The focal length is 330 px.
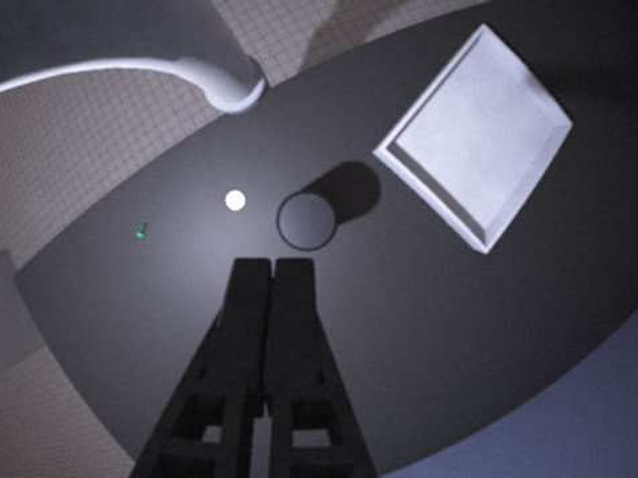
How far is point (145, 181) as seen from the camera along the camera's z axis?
449 millimetres

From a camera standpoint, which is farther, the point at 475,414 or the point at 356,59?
the point at 475,414

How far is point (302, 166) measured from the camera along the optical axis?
0.45 m

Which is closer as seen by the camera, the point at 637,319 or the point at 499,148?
the point at 499,148

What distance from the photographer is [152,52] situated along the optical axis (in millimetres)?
126

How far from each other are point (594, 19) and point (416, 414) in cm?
89.3

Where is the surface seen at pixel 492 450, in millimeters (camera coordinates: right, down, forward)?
(337, 401, 473)

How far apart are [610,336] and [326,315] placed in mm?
664

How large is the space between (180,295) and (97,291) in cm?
16.7

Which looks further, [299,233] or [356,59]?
[356,59]

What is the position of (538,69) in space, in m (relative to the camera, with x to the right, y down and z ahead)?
(0.388, -0.293, 0.429)

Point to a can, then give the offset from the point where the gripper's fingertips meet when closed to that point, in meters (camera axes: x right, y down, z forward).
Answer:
[307, 221], offset (0.001, -0.030, 0.249)

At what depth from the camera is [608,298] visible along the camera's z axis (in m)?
0.50

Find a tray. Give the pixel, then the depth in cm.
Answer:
(477, 138), 44.6 cm

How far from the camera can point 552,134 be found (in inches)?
17.25

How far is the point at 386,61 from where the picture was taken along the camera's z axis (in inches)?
16.88

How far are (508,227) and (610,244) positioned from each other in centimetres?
29.0

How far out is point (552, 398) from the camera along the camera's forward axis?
49.3cm

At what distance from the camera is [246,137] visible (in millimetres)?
443

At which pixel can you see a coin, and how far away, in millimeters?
(235, 199), 455 millimeters
